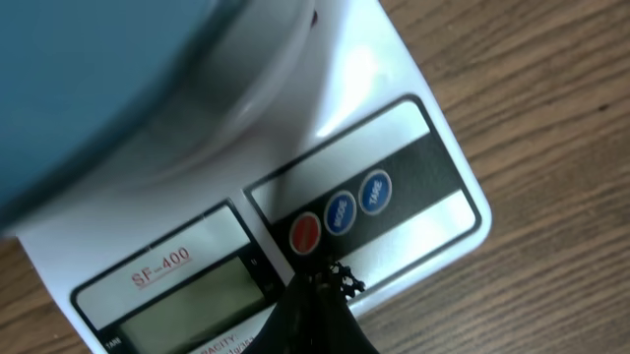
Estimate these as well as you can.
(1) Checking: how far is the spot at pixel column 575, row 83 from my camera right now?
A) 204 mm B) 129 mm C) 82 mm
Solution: B) 129 mm
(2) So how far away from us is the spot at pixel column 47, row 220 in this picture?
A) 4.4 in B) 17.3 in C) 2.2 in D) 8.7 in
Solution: A) 4.4 in
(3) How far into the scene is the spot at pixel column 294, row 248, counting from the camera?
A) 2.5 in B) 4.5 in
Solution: B) 4.5 in
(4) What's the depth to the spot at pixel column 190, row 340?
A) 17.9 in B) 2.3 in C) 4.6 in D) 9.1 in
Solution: C) 4.6 in
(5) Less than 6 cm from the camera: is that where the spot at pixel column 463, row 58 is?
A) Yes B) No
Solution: B) No
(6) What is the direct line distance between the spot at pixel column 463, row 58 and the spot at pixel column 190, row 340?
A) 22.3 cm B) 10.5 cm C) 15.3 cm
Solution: C) 15.3 cm
